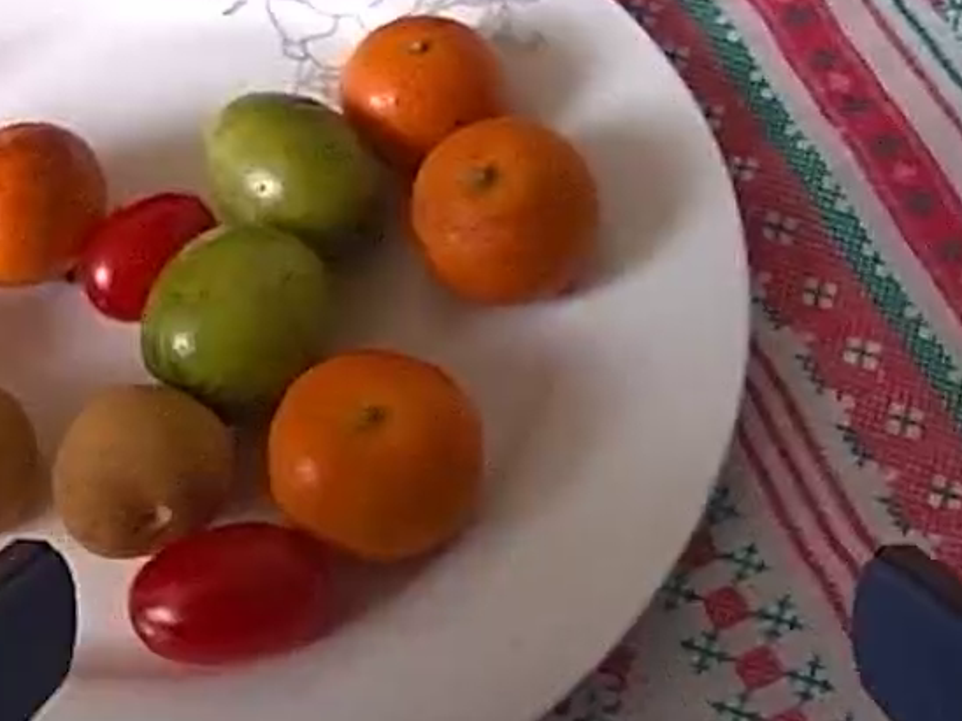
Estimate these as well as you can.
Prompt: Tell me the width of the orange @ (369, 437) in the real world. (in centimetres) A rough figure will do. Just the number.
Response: 3

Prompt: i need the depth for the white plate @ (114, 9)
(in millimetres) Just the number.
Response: 272

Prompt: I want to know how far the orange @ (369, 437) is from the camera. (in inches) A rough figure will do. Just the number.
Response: 8

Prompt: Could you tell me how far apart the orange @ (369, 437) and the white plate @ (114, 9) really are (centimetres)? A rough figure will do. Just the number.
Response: 13

